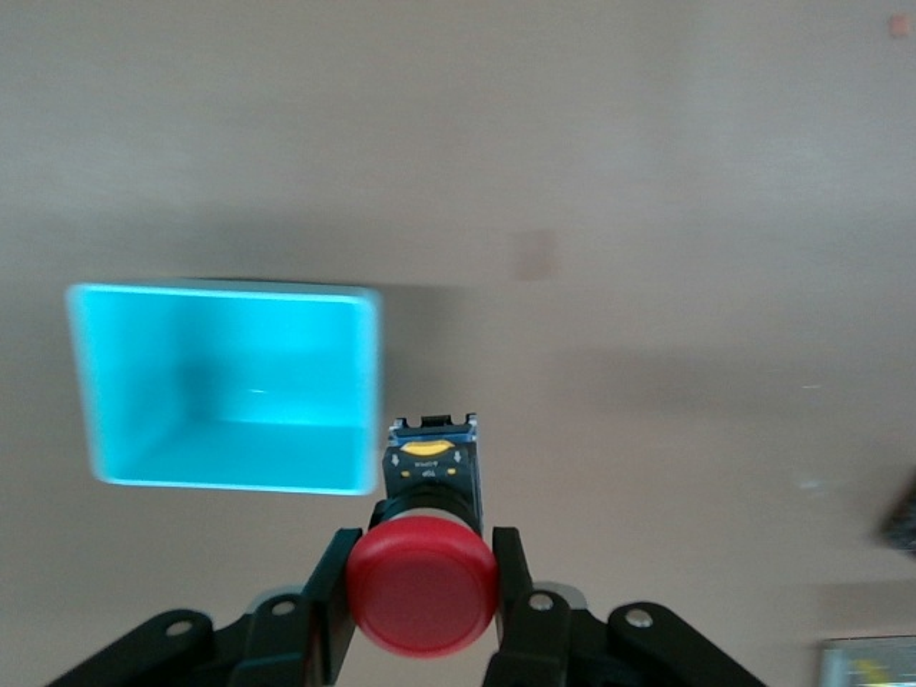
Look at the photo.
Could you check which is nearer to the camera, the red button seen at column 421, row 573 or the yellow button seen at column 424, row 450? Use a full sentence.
Weighing the red button seen at column 421, row 573 against the yellow button seen at column 424, row 450 for camera distance, the nearer is the red button.
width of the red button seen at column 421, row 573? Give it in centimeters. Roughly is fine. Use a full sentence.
To grasp the red button seen at column 421, row 573, the gripper must open about 3 cm.
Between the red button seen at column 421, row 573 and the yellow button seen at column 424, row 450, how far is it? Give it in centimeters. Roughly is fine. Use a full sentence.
Measured in 3D, the distance from the yellow button seen at column 424, row 450 to the red button seen at column 421, row 573 is 4 cm.
